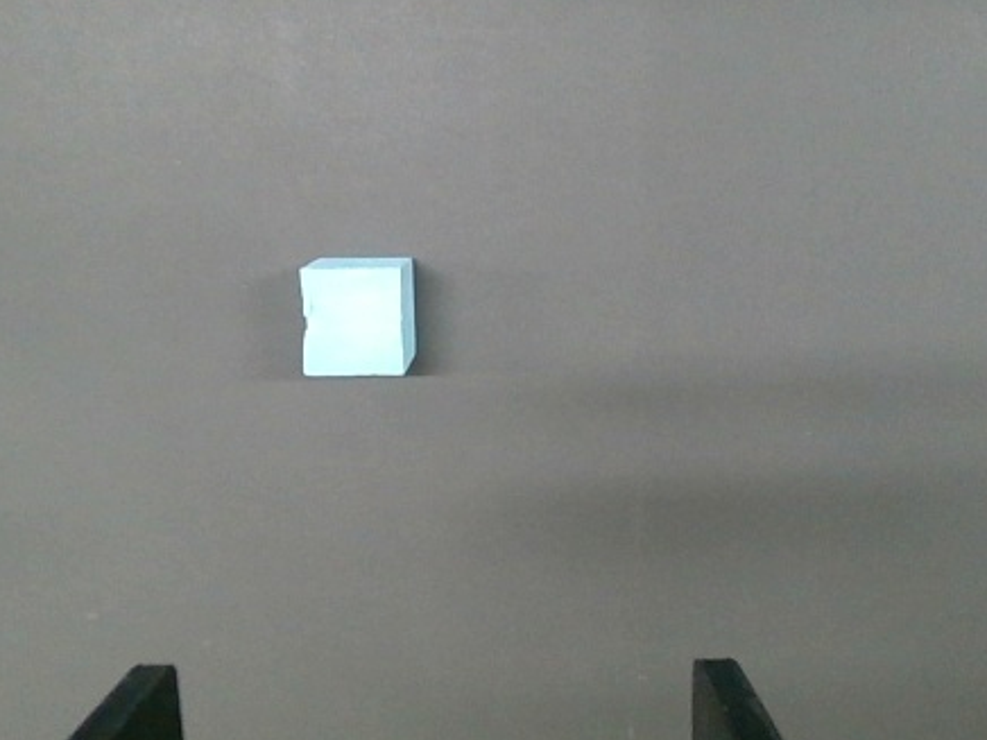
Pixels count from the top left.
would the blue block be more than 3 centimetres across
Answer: Yes.
